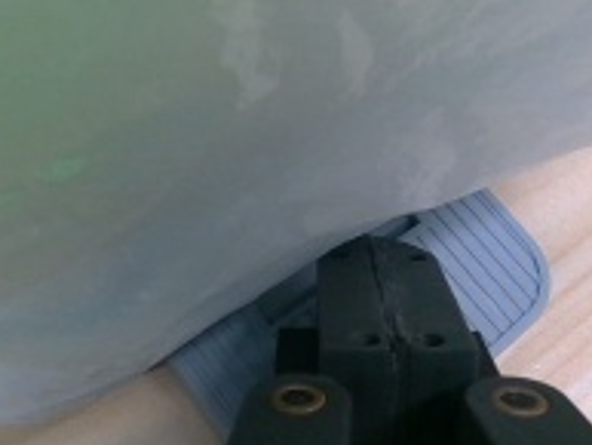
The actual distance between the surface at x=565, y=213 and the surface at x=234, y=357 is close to 89 millimetres.
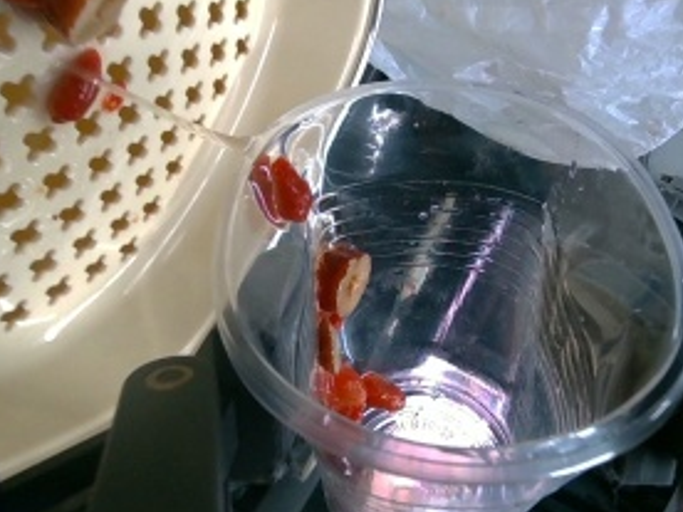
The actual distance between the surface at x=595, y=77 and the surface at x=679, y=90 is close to 33 millimetres.
